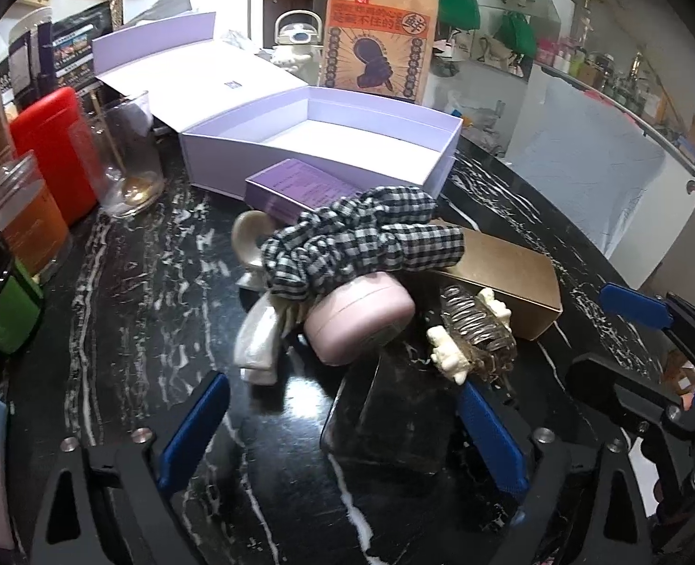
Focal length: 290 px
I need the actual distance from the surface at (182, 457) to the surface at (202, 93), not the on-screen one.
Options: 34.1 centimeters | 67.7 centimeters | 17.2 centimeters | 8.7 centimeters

34.1 centimeters

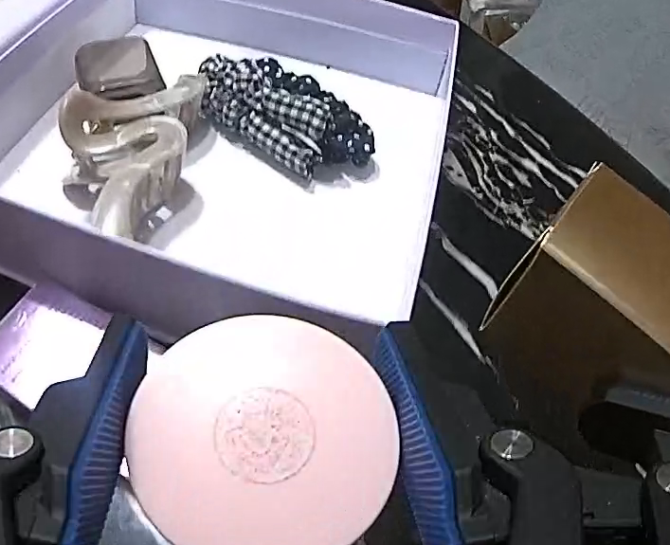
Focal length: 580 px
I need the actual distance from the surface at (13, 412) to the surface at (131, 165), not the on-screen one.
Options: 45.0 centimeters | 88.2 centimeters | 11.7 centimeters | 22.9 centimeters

11.7 centimeters

